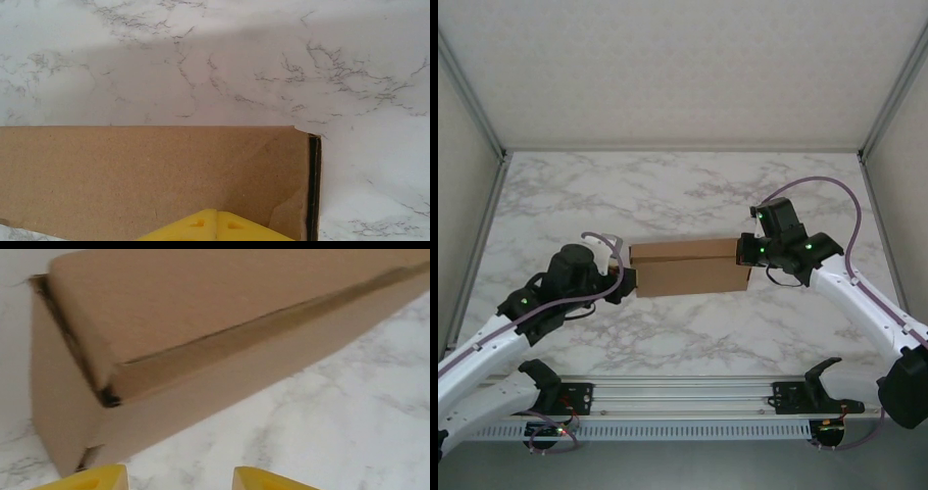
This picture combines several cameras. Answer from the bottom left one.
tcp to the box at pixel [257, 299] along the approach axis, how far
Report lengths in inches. ~2.5in
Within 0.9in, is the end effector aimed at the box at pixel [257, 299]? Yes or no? No
